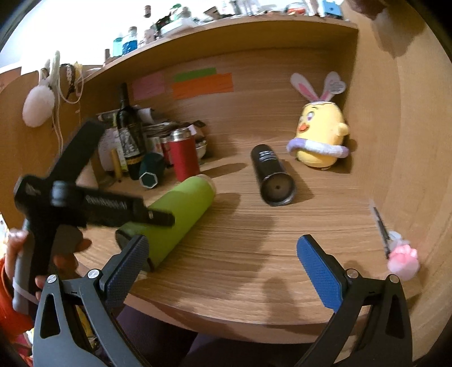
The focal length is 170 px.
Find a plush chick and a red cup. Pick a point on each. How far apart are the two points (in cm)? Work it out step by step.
Plush chick: at (321, 122), depth ≈ 33.9 cm
Red cup: at (182, 145), depth ≈ 37.1 cm
Difference across the image ≈ 32.2 cm
Depth difference = 37.1 − 33.9 = 3.2 cm
Straight-line distance = √(difference across the image² + depth difference²) = √(32.2² + 3.2²) = 32.4 cm
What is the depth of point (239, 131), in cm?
54.2
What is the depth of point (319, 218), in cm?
24.5
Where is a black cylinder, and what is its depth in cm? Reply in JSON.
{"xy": [276, 185], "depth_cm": 28.3}
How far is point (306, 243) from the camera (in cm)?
9.5
